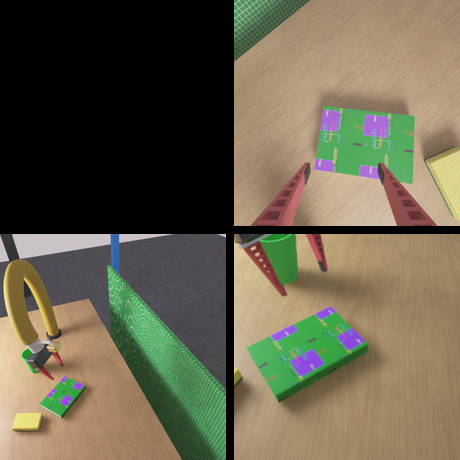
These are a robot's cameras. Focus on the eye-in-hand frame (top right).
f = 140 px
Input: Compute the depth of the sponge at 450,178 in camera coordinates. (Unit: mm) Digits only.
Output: 237
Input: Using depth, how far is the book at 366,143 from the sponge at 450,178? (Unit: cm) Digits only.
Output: 15.2
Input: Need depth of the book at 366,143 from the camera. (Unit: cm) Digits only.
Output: 25.5
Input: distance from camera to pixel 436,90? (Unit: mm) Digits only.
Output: 290
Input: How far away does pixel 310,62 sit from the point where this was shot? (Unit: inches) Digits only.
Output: 12.2
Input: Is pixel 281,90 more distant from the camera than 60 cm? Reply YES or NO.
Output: NO
